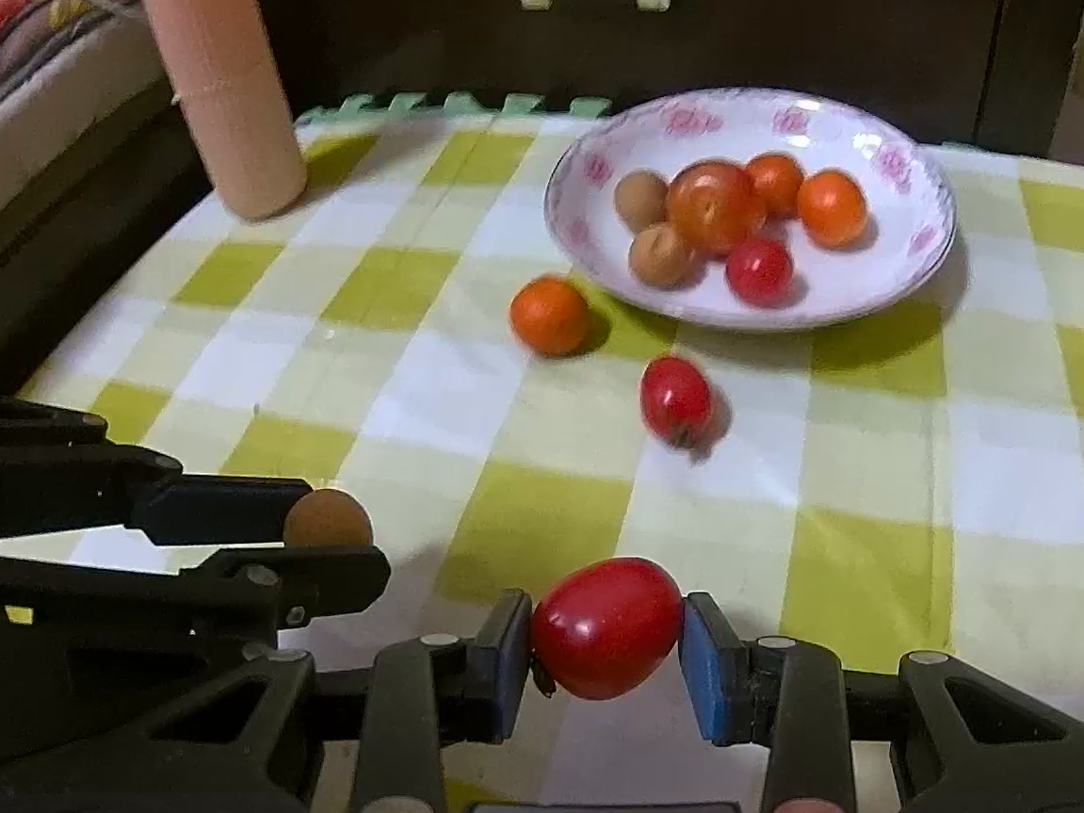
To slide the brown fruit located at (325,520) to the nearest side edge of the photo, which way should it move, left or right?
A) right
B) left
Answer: B
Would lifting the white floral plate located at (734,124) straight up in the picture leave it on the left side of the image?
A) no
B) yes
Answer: A
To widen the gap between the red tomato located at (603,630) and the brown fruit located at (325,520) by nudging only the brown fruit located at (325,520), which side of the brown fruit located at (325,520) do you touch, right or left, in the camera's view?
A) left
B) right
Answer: B
